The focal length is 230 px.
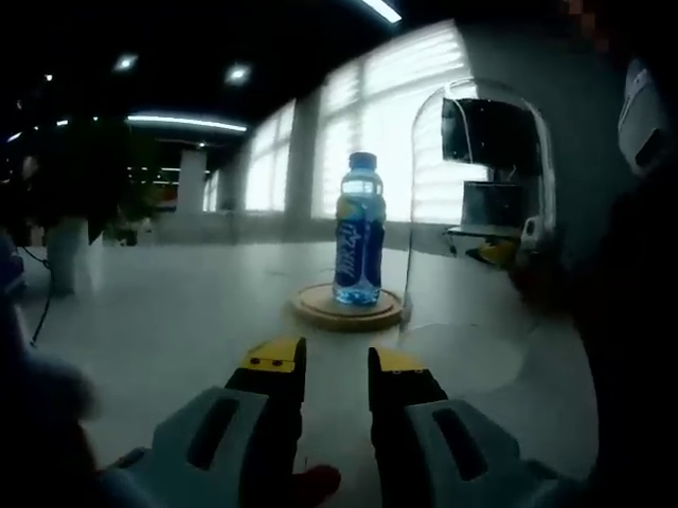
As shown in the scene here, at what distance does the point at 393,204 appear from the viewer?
5.718 ft

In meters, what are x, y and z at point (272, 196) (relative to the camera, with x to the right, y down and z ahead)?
(-1.094, -0.732, 3.251)

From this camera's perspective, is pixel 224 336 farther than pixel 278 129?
No

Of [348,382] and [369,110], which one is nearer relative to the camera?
[348,382]

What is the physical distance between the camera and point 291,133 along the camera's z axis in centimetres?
293.4

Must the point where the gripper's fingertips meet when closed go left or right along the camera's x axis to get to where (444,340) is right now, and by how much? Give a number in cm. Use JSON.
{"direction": "right", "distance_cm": 11.7}

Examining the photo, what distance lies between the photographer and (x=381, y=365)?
9.0 cm

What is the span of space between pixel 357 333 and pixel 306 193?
98.90 inches

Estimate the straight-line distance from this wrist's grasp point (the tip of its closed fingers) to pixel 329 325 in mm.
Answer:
139

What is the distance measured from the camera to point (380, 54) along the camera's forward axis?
5.701ft

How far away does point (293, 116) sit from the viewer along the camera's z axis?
2.911 m

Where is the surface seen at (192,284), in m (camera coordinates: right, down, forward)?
(-0.299, 0.078, 0.362)

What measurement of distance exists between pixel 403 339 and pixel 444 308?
0.133 metres

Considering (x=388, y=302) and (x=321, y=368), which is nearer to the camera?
(x=321, y=368)

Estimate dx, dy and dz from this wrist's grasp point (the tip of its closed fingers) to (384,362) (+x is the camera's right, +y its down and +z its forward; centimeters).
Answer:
(2.1, 0.4, -3.2)

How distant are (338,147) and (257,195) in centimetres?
207.6

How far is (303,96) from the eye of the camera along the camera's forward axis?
108.52 inches

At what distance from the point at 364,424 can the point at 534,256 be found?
1.129ft

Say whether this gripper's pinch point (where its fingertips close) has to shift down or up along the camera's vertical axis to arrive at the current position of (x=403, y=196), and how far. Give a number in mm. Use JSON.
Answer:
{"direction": "up", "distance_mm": 423}

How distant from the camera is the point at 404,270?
24.77 inches

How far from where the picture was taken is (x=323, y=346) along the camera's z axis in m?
0.212

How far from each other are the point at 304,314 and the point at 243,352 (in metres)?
0.104

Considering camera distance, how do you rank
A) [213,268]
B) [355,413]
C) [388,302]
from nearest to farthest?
1. [355,413]
2. [388,302]
3. [213,268]

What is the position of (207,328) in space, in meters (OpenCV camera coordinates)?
(-0.160, 0.099, 0.212)

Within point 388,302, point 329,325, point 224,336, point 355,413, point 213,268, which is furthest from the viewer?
point 213,268

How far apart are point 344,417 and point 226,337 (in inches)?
6.12

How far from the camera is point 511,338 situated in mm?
202
